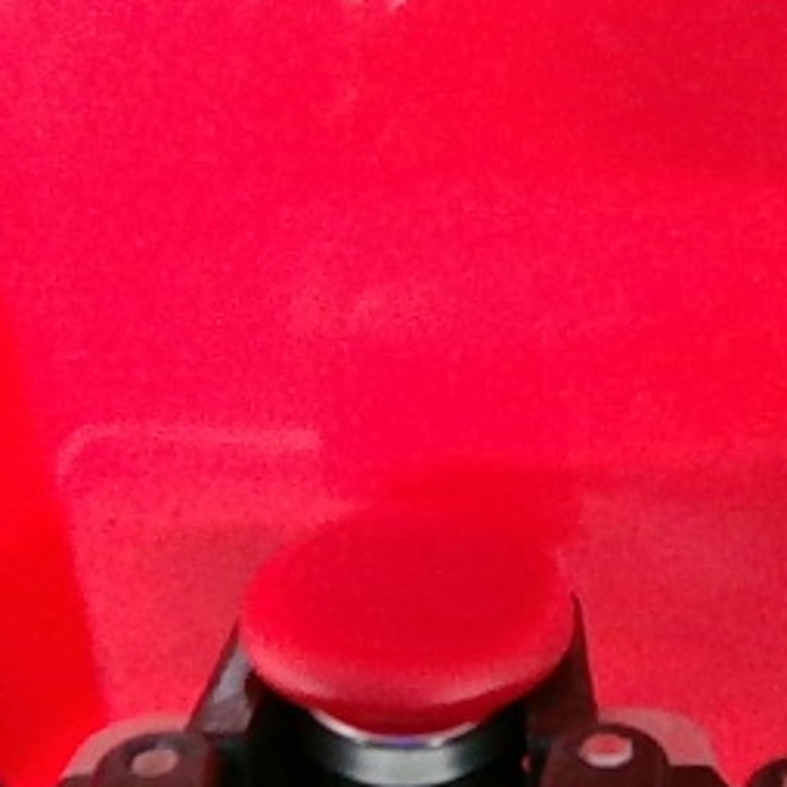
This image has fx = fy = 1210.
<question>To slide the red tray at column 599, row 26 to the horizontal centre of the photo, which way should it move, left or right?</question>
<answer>left</answer>
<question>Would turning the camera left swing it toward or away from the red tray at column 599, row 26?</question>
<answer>away from</answer>
